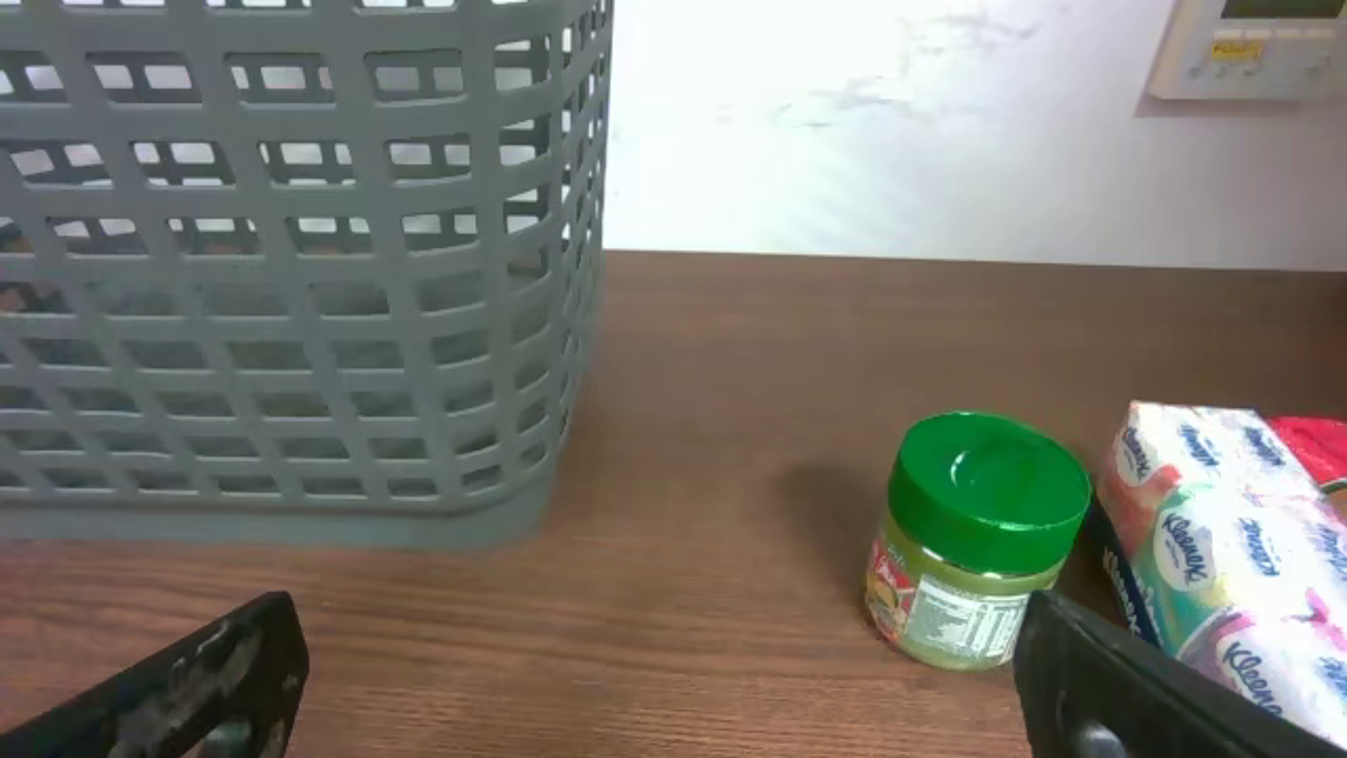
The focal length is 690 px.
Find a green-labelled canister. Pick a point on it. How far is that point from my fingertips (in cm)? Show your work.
Where the fingertips would meet: at (665, 628), depth ≈ 9.5 cm
Green-labelled canister: at (990, 485), depth ≈ 23.5 cm
Forward = object depth − fingertip depth = 23.5 − 9.5 = 14.0 cm
Right of the fingertips ≈ 11.2 cm
Down from the fingertips ≈ 0.3 cm
Total distance = √(forward² + right² + down²) = √(14.0² + 11.2² + 0.3²) = 17.9 cm
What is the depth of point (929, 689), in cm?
26.0
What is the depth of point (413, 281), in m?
0.220
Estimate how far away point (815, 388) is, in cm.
43.0
